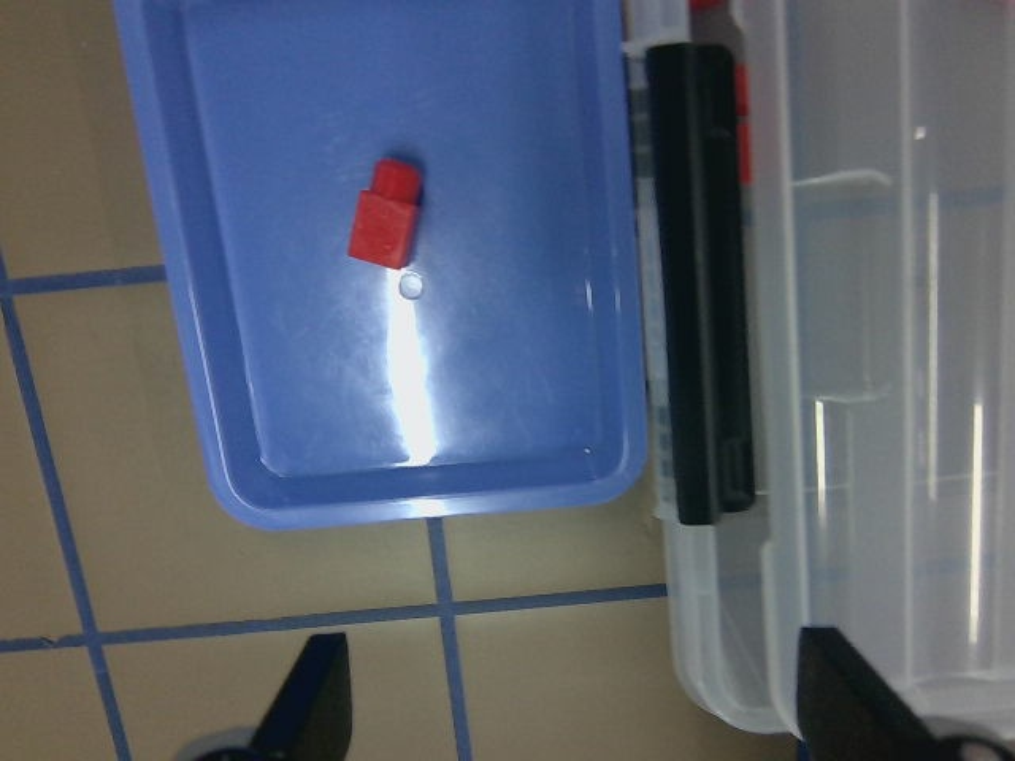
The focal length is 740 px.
the red block located at <386, 213> width (real): 3 cm.
the red block located at <386, 213> tip-to-tip length: 6 cm.
the lid located at <470, 379> distance from viewpoint: 46 cm.
